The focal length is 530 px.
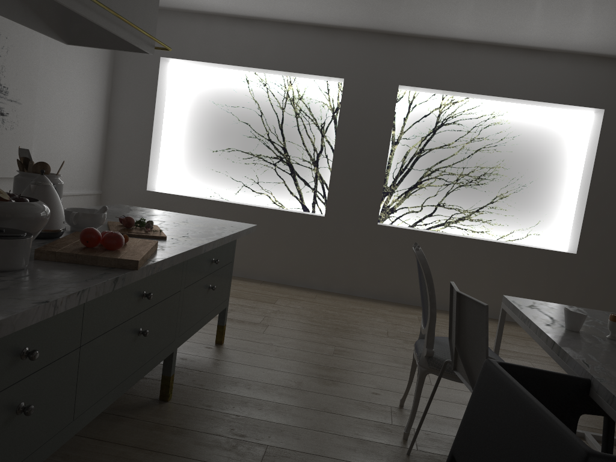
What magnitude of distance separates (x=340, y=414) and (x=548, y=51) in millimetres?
3714

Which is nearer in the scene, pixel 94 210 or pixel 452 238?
pixel 94 210

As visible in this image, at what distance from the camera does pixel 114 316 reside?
5.55ft

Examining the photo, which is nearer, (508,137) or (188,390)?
(188,390)

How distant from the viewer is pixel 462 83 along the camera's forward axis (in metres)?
4.68

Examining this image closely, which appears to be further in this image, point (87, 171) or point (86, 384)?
point (87, 171)

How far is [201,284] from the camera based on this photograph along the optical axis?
8.40ft

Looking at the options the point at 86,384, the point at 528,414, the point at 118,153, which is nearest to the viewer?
the point at 528,414

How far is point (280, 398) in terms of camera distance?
2.53 metres

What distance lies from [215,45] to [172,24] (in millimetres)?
459

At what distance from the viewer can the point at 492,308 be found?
15.8 feet

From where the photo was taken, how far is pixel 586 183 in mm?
4697

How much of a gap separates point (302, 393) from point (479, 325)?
1162 mm

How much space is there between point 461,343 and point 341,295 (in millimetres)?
3035

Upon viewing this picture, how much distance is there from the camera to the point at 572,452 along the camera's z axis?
3.71 ft

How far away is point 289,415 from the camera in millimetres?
2365

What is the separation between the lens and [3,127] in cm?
367

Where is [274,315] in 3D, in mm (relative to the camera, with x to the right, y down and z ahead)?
(-246, 622, 3927)

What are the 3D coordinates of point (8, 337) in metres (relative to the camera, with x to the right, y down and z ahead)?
(-0.67, 0.24, 1.18)

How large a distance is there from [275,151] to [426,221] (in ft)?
5.43

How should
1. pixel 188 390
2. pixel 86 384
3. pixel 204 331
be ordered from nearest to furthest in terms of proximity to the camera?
pixel 86 384, pixel 188 390, pixel 204 331

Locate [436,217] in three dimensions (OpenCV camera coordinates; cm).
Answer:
(126, -13, 522)

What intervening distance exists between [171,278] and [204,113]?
11.8ft
